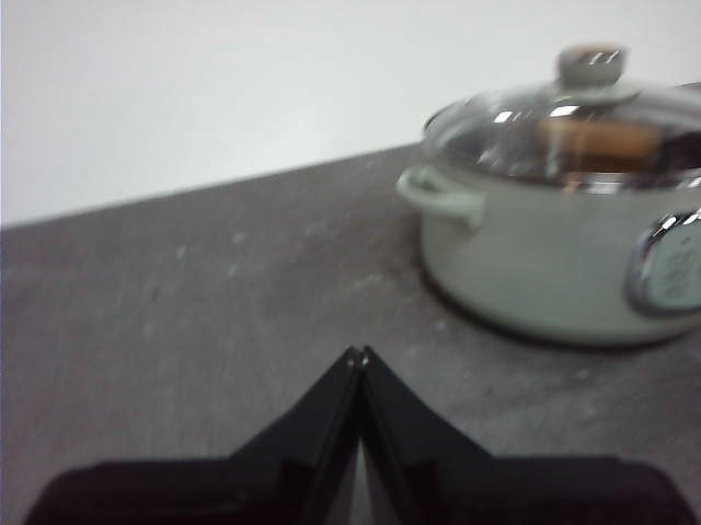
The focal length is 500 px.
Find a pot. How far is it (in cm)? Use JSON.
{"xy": [548, 264], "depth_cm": 32.0}
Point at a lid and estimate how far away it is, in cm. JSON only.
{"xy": [570, 115], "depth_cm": 36.6}
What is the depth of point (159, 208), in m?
0.671
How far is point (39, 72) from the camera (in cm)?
60.4
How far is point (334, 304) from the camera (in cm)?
44.3
